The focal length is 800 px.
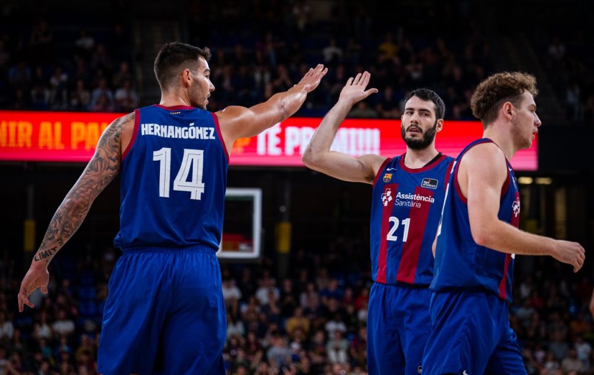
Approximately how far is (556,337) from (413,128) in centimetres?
1253

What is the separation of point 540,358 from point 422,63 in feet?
27.9

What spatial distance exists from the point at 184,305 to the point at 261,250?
12.7 metres

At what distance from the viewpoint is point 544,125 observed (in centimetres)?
1761

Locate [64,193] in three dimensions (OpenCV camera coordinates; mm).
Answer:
(-6451, 153, 22281)

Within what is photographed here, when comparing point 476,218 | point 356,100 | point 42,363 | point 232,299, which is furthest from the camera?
point 232,299

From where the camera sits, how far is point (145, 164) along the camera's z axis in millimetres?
4555

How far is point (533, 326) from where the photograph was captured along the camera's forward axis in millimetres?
17469

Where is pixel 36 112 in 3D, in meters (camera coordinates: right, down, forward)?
(-5.14, -1.48, 15.88)

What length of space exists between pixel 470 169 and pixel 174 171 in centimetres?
164

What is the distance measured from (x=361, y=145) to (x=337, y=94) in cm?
319

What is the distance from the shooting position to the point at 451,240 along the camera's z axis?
14.4 ft

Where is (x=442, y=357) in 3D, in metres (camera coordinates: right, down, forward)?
(0.77, 0.90, 4.25)

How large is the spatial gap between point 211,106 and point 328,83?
3812 mm

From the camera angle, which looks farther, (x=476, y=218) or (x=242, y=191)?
(x=242, y=191)

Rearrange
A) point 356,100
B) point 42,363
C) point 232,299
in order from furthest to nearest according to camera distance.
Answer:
point 232,299 → point 42,363 → point 356,100

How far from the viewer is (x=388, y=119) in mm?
16516

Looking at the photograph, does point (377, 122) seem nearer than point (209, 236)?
No

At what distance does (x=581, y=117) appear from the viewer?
19484mm

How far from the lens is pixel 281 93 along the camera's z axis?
5441mm

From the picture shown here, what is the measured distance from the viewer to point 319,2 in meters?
25.6

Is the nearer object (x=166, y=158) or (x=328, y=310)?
(x=166, y=158)

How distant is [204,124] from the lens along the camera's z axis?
467 centimetres
